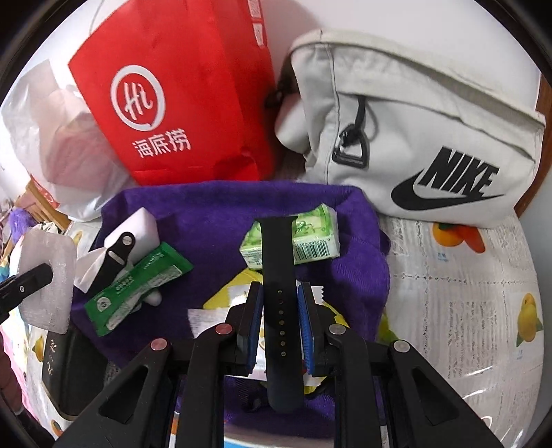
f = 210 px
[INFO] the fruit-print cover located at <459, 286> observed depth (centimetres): 15.4
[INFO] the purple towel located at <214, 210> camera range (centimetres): 24.0
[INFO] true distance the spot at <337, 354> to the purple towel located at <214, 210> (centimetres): 21.0
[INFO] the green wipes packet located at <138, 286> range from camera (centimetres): 16.7
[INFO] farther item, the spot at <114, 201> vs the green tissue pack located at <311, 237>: spot at <114, 201>
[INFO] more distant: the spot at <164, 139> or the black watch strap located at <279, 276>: spot at <164, 139>
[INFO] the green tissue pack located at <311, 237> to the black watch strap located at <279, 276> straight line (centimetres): 3.6
